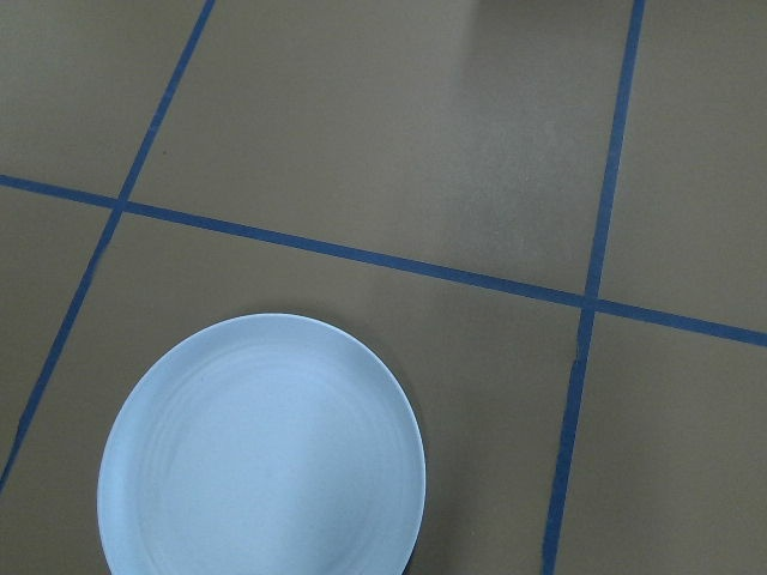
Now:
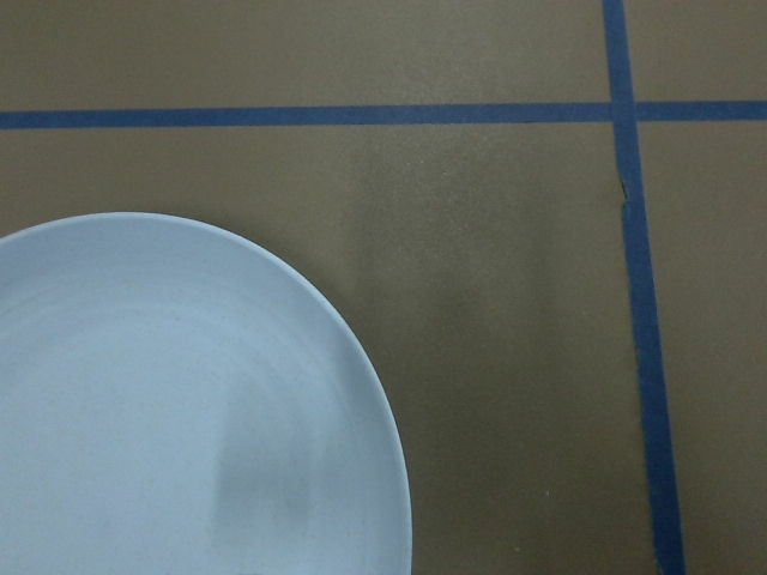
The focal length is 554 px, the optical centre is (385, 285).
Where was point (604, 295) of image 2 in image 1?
[550, 410]
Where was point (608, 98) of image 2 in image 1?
[582, 292]
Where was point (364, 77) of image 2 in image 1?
[443, 247]
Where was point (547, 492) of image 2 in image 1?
[493, 508]
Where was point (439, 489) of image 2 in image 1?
[438, 493]
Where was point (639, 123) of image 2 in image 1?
[597, 313]
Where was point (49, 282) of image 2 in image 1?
[255, 339]
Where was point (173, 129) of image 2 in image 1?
[328, 256]
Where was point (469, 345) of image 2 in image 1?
[470, 421]
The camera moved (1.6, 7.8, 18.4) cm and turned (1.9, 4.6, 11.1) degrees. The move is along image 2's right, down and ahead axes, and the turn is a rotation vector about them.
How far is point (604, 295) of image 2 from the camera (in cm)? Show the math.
In image 1: (550, 410)
Lens distortion: small
Corrected for the turn = (550, 410) rotated by (-1.9, -4.6, -11.1) degrees = (526, 397)
Shift in y = 397 - 295 = 102 px
Pixels from centre = 397 - 285 = 112 px
Depth = (focal length * move down - pixels from centre * move ahead) / shift = (554 * 7.8 - 112 * 18.4) / 102 = (4321.2 - 2060.8) / 102 = 2260.4 / 102 = 22.2 cm
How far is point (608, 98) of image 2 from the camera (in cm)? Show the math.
In image 1: (582, 292)
Lens distortion: small
Corrected for the turn = (582, 292) rotated by (-1.9, -4.6, -11.1) degrees = (533, 277)
Shift in y = 277 - 98 = 179 px
Pixels from centre = 277 - 285 = -8 px
Depth = (focal length * move down - pixels from centre * move ahead) / shift = (554 * 7.8 - (-8) * 18.4) / 179 = (4321.2 - (-147.2)) / 179 = 4468.4 / 179 = 25.0 cm
